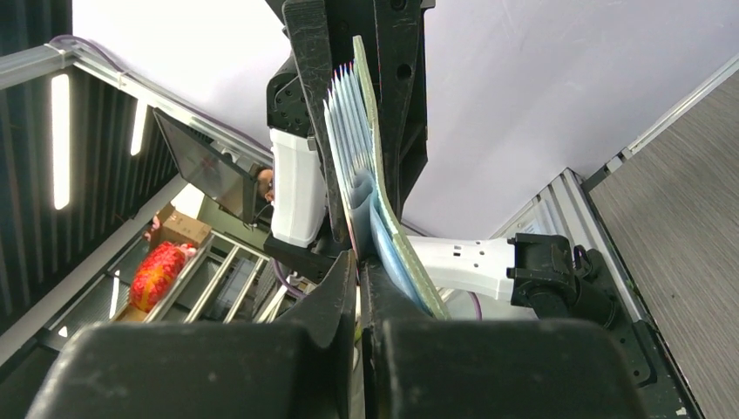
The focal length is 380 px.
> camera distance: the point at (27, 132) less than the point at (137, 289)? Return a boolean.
True
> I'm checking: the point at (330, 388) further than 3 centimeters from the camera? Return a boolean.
True
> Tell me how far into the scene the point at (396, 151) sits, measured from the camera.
In camera coordinates, the point at (396, 151) has a depth of 18.8 centimeters.
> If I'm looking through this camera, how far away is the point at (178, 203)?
The depth of the point at (178, 203) is 424.2 centimeters.
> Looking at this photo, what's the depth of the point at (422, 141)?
The depth of the point at (422, 141) is 23.3 centimeters.
